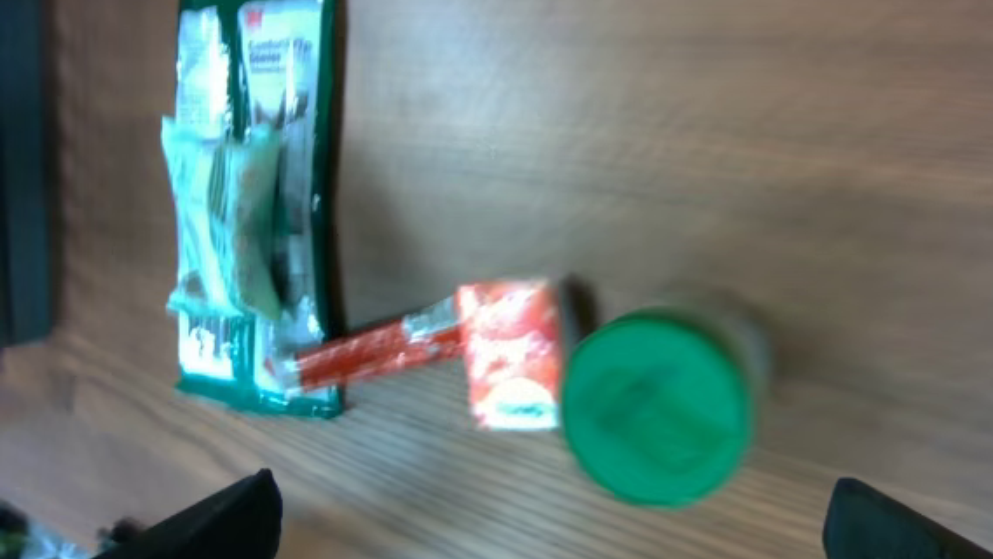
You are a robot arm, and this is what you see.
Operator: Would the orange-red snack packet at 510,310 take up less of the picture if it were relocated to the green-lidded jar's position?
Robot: No.
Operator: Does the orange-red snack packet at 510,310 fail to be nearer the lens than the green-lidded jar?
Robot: Yes.
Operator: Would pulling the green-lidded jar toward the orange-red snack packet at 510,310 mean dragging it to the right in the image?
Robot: No.
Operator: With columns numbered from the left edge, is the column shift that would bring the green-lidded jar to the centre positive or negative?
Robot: Negative.
